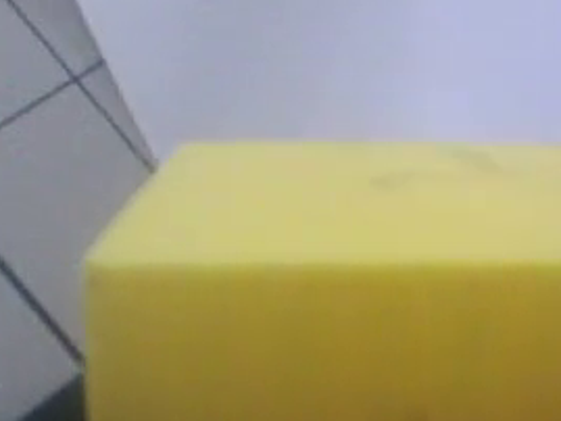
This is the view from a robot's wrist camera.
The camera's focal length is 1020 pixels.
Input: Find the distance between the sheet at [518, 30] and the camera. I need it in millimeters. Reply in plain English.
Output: Relative to the camera, the sheet at [518, 30] sits at a depth of 194mm.
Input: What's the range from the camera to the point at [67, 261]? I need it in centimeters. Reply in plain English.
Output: The distance between the lens and the point at [67, 261] is 17.0cm.
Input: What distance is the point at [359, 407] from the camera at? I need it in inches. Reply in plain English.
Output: The distance from the camera to the point at [359, 407] is 3.8in.
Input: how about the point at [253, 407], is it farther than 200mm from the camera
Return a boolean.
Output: false
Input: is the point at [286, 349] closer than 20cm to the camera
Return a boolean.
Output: true
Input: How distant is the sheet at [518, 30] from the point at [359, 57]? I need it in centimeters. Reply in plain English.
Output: The sheet at [518, 30] lies at a distance from the point at [359, 57] of about 3.3cm.
